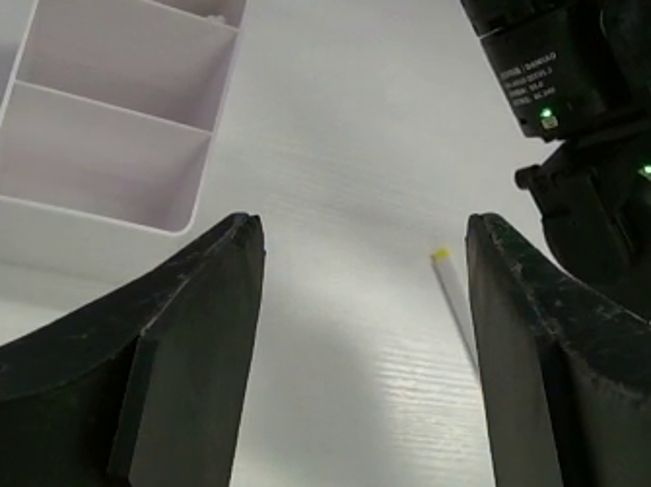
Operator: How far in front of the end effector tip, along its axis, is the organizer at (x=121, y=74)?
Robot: 201 mm
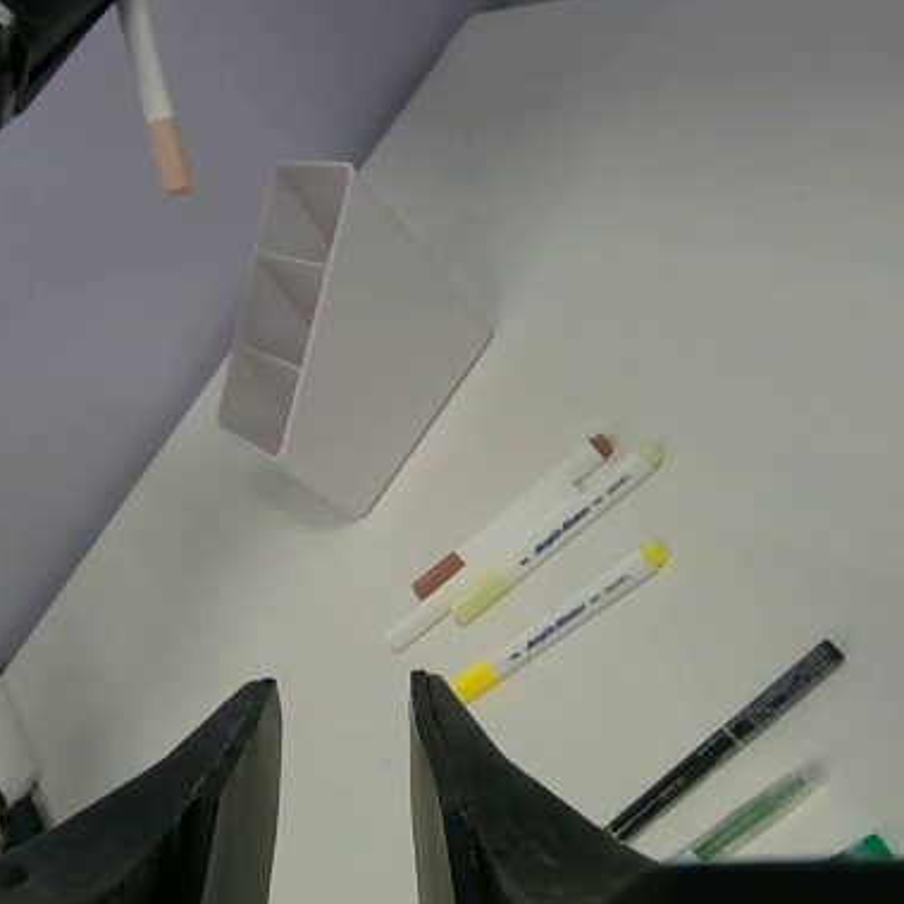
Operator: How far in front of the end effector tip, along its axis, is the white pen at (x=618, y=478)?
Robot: 233 mm
